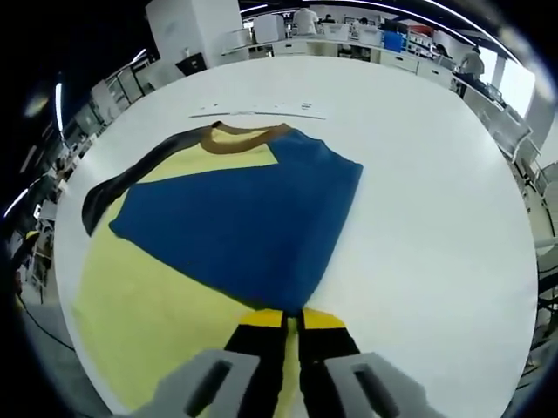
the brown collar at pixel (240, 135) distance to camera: 0.220 meters
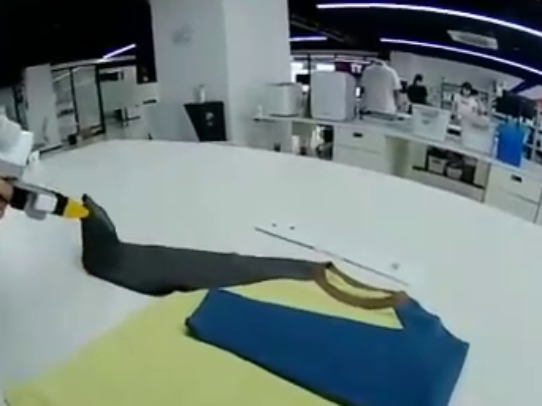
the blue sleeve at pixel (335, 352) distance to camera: 0.318 meters
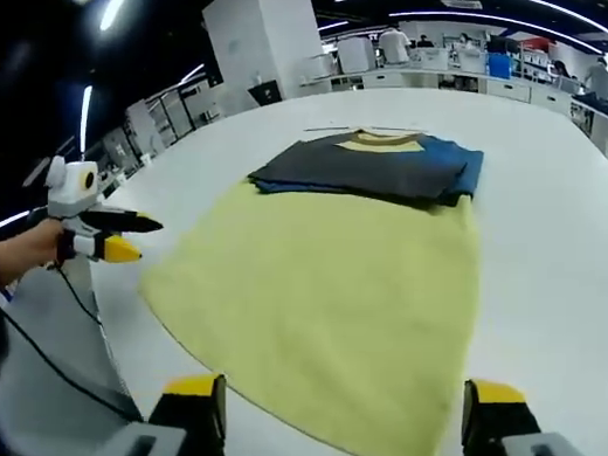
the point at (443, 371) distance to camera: 0.107 meters
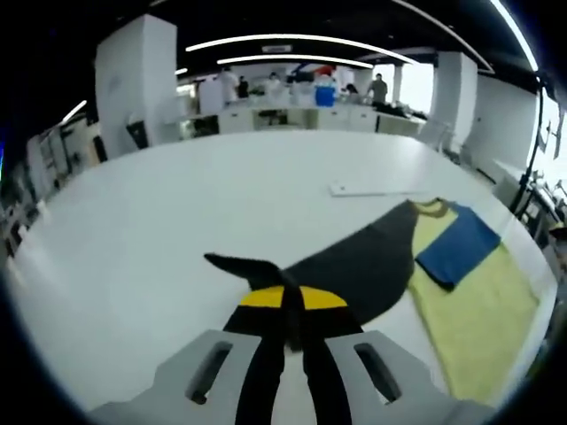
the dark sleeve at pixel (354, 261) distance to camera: 0.246 meters
